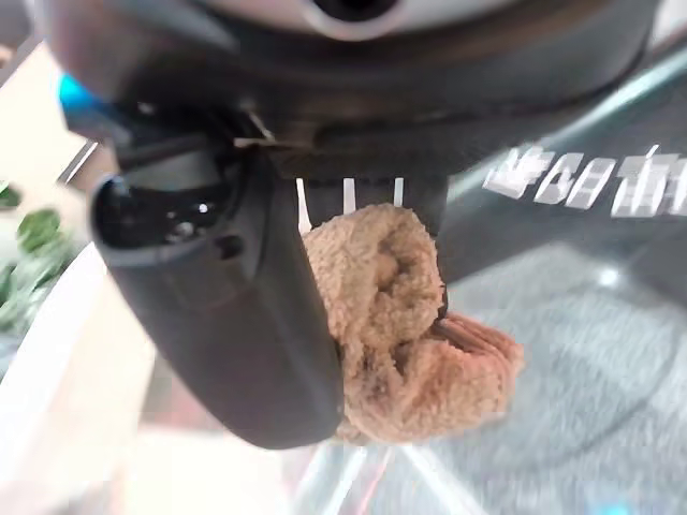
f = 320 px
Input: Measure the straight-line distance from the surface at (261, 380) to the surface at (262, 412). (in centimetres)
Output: 1.1 cm
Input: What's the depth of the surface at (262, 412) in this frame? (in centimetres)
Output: 7.3 cm
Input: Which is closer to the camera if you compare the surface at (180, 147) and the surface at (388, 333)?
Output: the surface at (180, 147)
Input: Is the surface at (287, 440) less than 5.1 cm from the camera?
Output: no
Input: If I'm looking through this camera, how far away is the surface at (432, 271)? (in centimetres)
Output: 9.0 cm
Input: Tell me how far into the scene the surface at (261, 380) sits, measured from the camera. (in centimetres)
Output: 6.8 cm
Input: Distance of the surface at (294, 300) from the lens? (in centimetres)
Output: 6.3 cm
